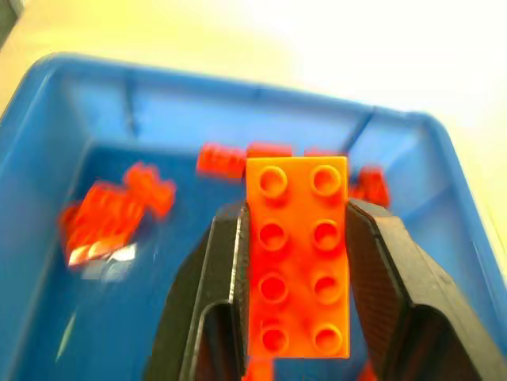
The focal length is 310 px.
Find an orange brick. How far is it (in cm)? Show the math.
Position in the image: (296, 254)
Endpoints: (296, 157), (299, 357)
Size in the image = sqrt((299 - 296)^2 + (357 - 157)^2) = 200 px
Physical size: about 5.9 cm
Distance from the camera = focal length * physical size / size in the image = 310 * 5.9 / 200 = 9.1 cm
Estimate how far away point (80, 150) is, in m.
0.18
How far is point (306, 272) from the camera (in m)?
0.09
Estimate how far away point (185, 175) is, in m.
0.20
